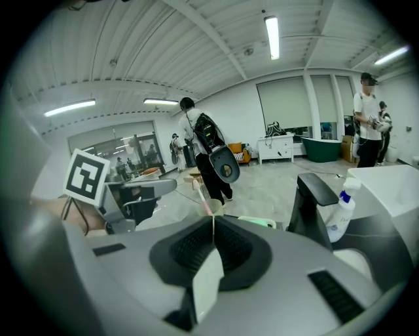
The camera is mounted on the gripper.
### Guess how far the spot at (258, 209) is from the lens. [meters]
1.273 m

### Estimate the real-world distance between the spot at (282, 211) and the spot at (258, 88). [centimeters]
360.1 cm

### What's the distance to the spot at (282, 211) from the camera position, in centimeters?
110.9 cm

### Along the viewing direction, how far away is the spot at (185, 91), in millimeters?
2823 mm

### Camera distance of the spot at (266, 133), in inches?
117.6 in

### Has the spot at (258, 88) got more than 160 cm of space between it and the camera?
yes

